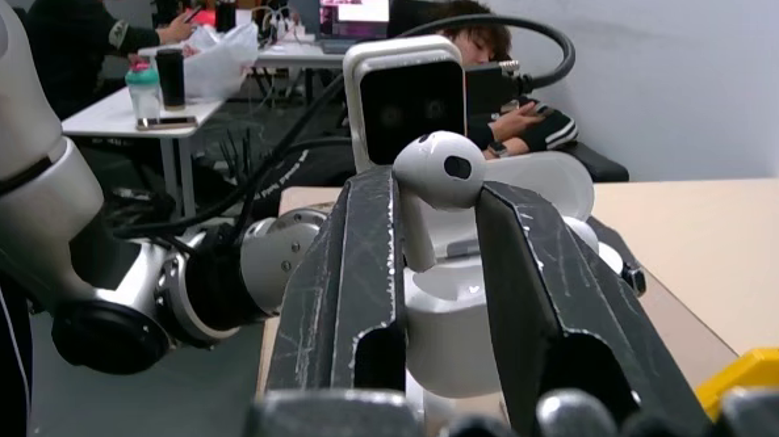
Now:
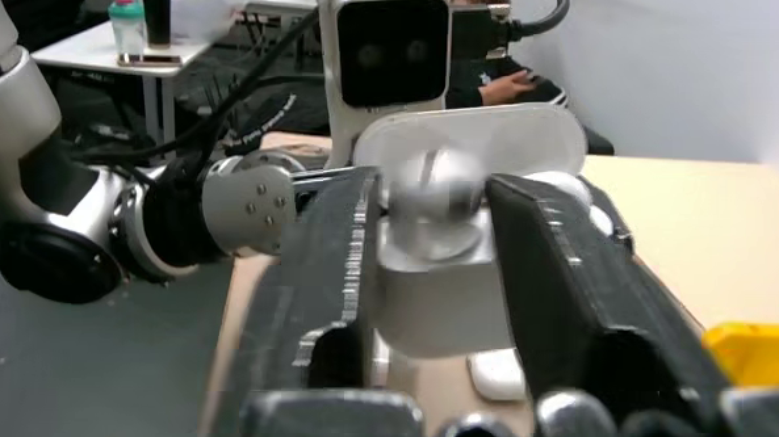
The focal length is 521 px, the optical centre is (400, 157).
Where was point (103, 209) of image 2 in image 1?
[147, 280]
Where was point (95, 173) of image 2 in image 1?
[137, 246]
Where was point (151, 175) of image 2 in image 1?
[190, 243]
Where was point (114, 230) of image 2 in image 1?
[161, 300]
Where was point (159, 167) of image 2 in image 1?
[197, 235]
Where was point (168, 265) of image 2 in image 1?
[213, 329]
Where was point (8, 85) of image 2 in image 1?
[57, 174]
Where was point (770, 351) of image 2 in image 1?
out of view
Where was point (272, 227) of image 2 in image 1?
hidden
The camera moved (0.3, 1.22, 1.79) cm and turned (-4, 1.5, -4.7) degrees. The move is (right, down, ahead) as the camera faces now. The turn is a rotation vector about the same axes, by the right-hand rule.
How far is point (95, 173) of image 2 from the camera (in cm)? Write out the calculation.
Match in image 1: (137, 246)
Lens distortion: small
Without the rotation = (137, 246) rotated by (4, -1.5, 4.7) degrees = (117, 188)
Parallax in x = 117 - 95 = 22 px
Pixels from centre = 117 - 400 = -283 px
Depth = (focal length * move right - pixels from centre * move ahead) / parallax = (521 * 0.3 - (-283) * 1.79) / 22 = (156.3 - (-506.57)) / 22 = 662.87 / 22 = 30.1 cm
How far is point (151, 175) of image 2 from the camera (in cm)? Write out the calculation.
Match in image 1: (190, 243)
Lens distortion: small
Without the rotation = (190, 243) rotated by (4, -1.5, 4.7) degrees = (171, 189)
Parallax in x = 171 - 151 = 20 px
Pixels from centre = 171 - 400 = -229 px
Depth = (focal length * move right - pixels from centre * move ahead) / parallax = (521 * 0.3 - (-229) * 1.79) / 20 = (156.3 - (-409.91)) / 20 = 566.21 / 20 = 28.3 cm
